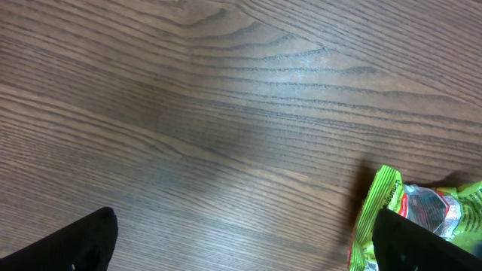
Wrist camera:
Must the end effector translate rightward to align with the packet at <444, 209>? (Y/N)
Y
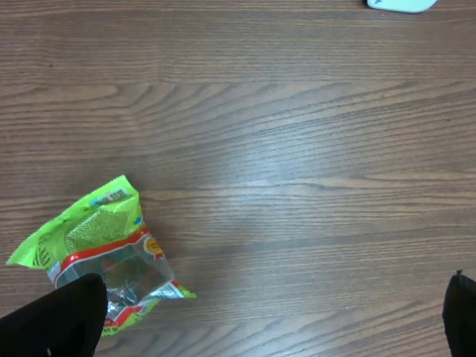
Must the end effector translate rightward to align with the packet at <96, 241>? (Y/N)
N
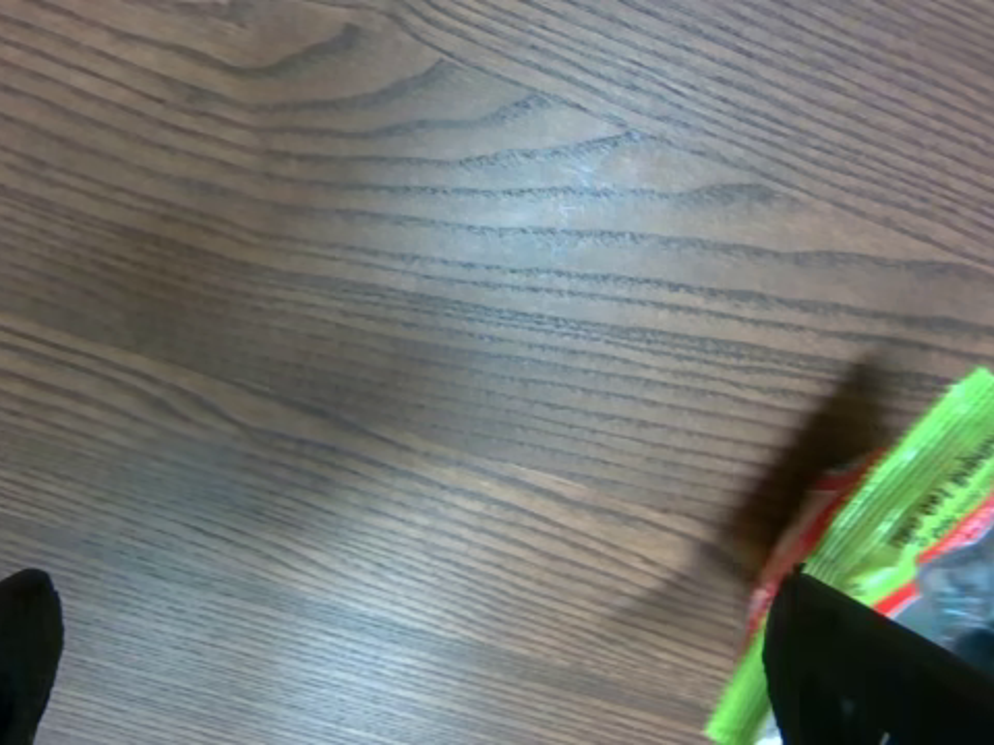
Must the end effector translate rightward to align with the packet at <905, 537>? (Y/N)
Y
